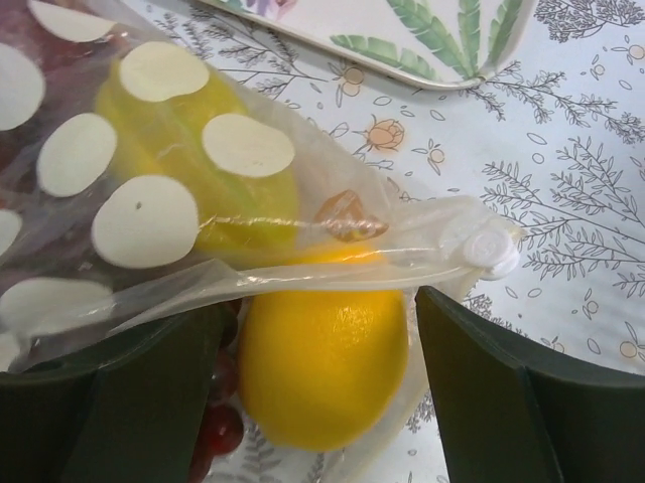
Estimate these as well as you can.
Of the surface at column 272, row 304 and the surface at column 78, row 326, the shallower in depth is the surface at column 78, row 326.
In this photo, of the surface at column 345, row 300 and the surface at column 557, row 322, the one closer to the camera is the surface at column 345, row 300.
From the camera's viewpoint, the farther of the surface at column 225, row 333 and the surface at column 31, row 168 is the surface at column 225, row 333.
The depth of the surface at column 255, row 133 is 13.2 centimeters.
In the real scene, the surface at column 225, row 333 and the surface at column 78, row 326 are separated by 5.2 centimeters, point to point.
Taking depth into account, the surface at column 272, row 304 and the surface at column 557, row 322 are 14.9 centimeters apart.
